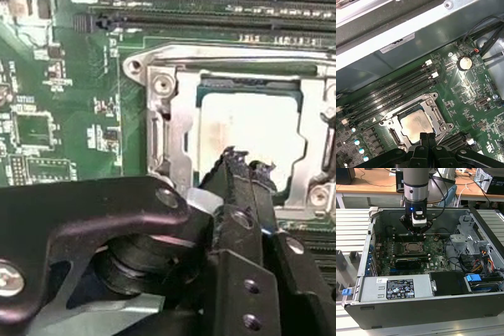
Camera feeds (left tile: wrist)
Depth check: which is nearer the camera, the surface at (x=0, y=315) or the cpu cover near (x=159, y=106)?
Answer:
The surface at (x=0, y=315)
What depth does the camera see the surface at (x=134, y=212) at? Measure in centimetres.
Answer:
10.2cm
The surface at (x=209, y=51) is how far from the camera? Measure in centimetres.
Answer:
19.7cm
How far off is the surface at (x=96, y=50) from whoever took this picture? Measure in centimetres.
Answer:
20.5cm
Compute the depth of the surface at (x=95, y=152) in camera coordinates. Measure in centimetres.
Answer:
22.4cm
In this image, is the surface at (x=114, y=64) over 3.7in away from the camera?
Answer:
Yes
